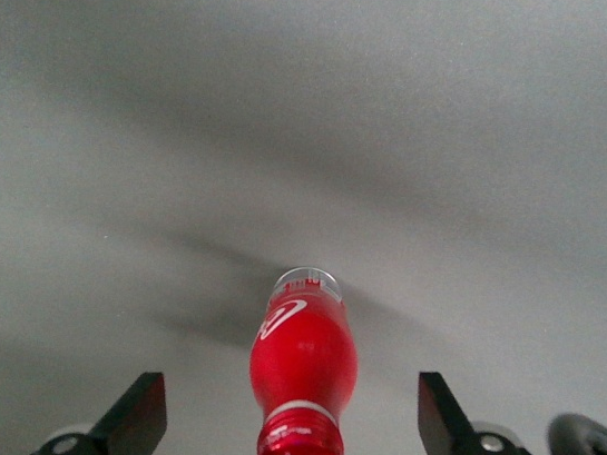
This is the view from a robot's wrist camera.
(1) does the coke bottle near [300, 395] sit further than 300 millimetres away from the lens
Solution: no
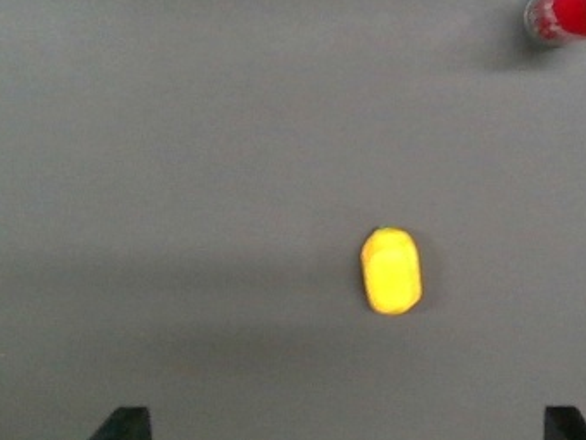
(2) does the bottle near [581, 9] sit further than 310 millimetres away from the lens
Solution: yes
